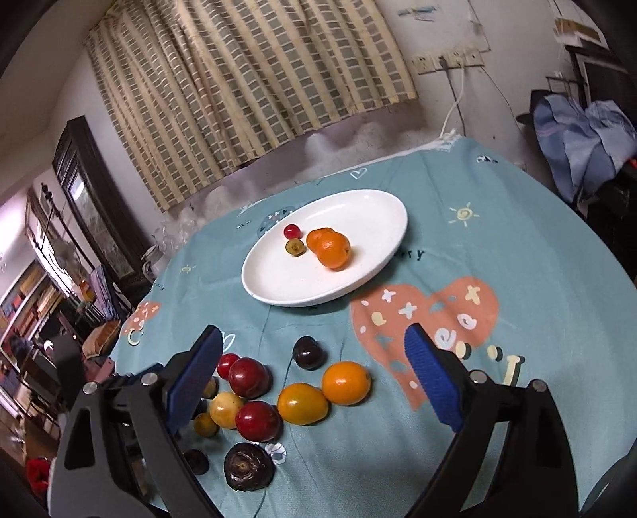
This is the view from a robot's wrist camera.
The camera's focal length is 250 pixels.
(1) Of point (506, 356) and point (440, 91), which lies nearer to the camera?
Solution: point (506, 356)
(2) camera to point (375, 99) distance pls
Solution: 73.0 cm
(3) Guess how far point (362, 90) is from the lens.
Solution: 71.0 cm
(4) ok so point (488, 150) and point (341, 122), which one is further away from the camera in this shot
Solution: point (341, 122)
